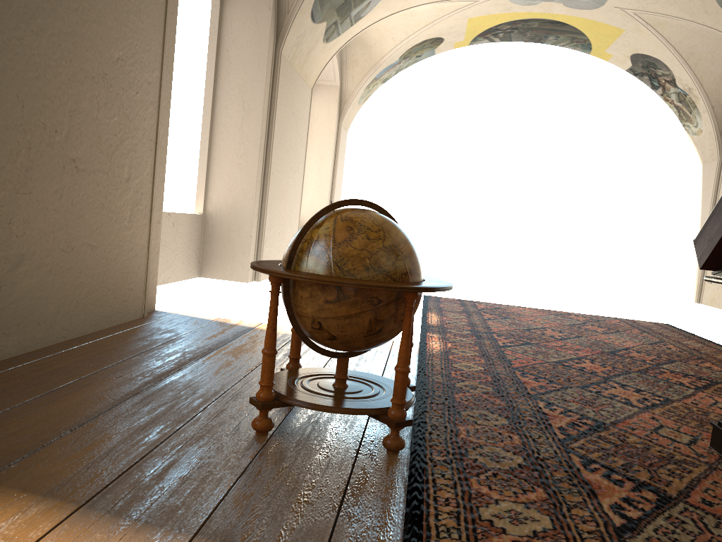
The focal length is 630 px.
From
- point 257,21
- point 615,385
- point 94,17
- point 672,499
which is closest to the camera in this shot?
point 672,499

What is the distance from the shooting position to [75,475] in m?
2.89

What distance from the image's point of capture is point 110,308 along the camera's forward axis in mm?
6189

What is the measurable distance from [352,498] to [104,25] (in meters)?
4.70

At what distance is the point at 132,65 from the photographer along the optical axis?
6.06 meters

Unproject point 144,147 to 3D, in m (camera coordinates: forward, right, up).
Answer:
(6.50, -2.26, 1.42)

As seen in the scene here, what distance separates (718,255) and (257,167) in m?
8.30

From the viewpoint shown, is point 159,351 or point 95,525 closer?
point 95,525

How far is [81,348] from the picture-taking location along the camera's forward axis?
5.26m

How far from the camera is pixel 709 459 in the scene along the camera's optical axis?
4.03 metres

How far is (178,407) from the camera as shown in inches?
158

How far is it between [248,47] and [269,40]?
15.4 inches

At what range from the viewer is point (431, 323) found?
8.60 meters

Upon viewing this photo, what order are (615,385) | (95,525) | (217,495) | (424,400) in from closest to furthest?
1. (95,525)
2. (217,495)
3. (424,400)
4. (615,385)

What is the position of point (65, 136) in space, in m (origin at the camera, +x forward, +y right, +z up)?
(5.12, -2.42, 1.20)

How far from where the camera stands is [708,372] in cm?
717

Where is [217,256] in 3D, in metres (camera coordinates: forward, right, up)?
(11.28, -2.59, 0.49)

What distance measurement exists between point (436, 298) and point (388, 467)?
854cm

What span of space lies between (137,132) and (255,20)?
17.9 feet

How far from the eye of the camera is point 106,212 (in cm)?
590

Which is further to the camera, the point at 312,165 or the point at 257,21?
the point at 312,165

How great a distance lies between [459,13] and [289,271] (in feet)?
50.4

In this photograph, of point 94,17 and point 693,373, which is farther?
point 693,373
